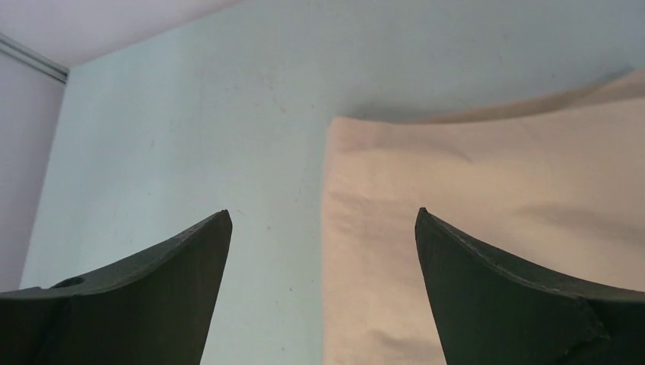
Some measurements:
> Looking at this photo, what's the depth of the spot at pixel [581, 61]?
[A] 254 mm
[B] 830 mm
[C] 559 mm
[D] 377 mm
D
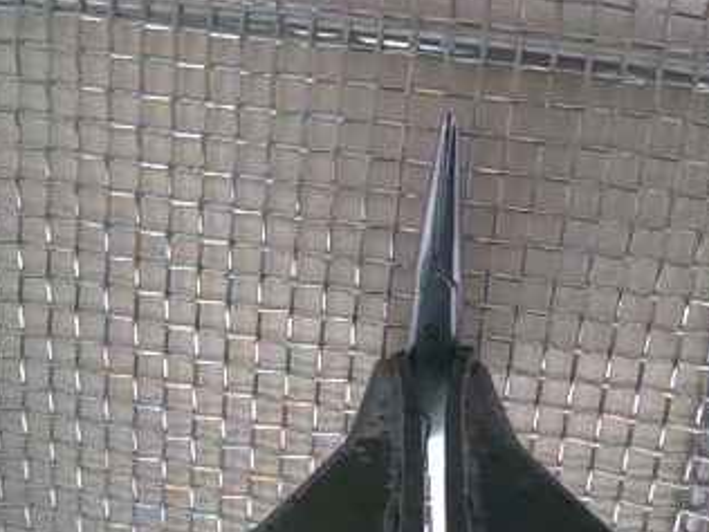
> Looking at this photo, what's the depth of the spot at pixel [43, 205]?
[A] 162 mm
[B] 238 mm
A
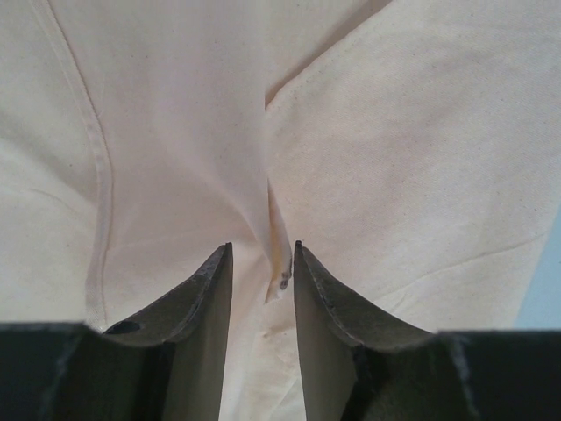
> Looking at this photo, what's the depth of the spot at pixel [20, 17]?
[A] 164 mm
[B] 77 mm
A
